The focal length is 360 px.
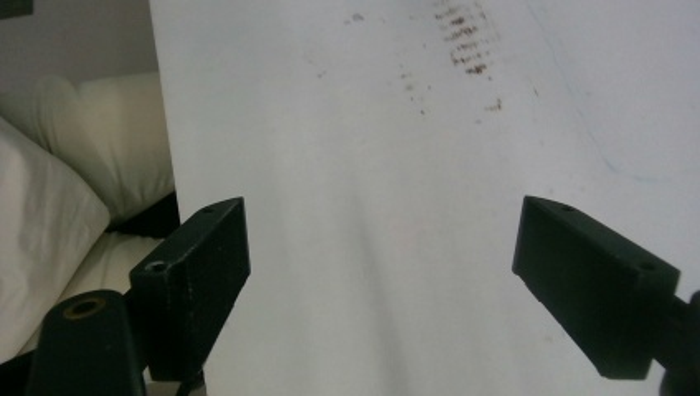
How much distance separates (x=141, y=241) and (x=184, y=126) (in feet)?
0.69

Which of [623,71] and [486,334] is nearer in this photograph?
[486,334]

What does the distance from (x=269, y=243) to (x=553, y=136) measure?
0.22 metres

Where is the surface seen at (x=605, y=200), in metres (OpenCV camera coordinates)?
(0.177, 0.002, 0.246)

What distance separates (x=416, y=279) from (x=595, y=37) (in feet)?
0.78

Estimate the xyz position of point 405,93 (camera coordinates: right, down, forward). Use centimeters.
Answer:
(4.2, -7.9, 27.0)

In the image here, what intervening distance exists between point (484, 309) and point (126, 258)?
355 mm

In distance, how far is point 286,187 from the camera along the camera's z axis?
25.4cm

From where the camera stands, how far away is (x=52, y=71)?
1046 millimetres

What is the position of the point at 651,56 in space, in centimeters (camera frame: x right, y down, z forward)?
(23.1, -10.8, 27.3)

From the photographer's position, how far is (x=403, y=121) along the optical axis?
0.867ft

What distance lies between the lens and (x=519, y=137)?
0.850 feet

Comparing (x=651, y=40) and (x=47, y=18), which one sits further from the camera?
(x=47, y=18)

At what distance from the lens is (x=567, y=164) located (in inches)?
9.98

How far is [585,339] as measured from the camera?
0.08 metres

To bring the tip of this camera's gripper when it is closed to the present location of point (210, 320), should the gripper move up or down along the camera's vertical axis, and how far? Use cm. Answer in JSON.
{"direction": "down", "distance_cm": 2.0}

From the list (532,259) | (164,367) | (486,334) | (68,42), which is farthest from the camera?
(68,42)

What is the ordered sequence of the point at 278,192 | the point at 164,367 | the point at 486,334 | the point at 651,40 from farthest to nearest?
the point at 651,40 → the point at 278,192 → the point at 486,334 → the point at 164,367

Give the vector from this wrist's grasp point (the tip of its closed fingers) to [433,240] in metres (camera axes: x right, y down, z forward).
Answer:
(0.048, 0.022, 0.130)

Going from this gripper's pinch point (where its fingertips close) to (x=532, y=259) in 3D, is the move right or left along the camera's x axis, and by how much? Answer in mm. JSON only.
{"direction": "right", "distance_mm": 39}

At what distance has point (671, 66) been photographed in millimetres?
270

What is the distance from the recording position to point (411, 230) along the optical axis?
0.24 metres

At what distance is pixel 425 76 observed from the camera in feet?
0.90

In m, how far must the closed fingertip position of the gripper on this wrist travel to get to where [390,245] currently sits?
0.13

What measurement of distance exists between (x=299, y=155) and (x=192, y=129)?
8.4 cm

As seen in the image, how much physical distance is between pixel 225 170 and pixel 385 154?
4.56 inches

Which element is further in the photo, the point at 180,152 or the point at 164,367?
the point at 180,152
